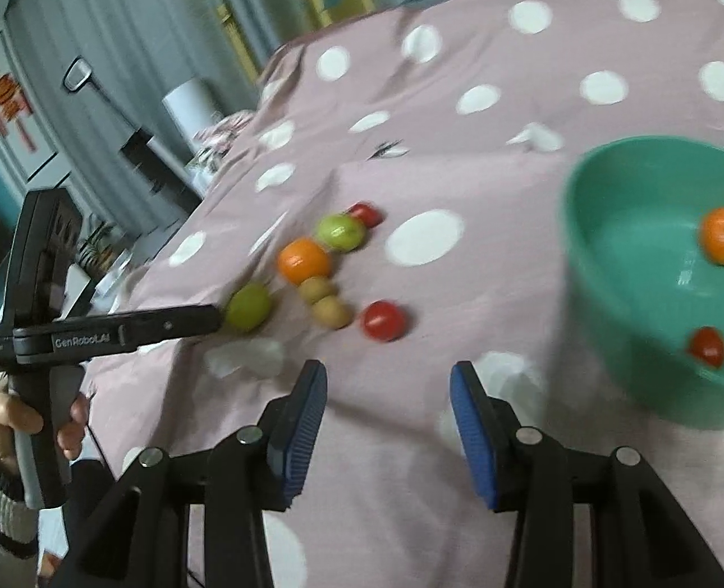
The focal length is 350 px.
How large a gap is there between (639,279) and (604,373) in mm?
83

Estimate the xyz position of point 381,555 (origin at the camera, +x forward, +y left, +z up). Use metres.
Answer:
(0.136, -0.006, -0.131)

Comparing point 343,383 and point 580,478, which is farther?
point 343,383

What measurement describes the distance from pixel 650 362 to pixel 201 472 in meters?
0.154

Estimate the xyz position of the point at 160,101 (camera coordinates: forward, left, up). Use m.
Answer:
(1.206, 0.950, 0.863)

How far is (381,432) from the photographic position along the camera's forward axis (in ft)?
0.553

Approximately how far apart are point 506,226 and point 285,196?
1.028ft

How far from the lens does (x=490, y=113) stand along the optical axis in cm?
42.0

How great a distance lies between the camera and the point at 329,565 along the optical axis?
0.475 feet

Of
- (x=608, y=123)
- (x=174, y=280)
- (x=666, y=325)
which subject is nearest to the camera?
(x=666, y=325)

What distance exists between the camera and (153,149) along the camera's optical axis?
3.822 feet

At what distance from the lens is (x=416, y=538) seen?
13.2 cm

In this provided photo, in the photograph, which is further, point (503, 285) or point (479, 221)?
point (479, 221)

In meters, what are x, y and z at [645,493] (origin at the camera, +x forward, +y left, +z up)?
(0.046, -0.060, -0.045)

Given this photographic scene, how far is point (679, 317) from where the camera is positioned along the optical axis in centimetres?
15.3

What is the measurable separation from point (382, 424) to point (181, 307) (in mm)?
138

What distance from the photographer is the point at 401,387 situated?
21.3 centimetres

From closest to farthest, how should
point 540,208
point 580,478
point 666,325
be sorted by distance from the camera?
point 580,478
point 666,325
point 540,208

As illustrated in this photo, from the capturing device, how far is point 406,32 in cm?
48.4

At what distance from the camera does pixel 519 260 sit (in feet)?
0.716

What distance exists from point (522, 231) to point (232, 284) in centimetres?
26.4

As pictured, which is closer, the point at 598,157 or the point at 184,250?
the point at 598,157

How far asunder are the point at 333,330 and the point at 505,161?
223 mm
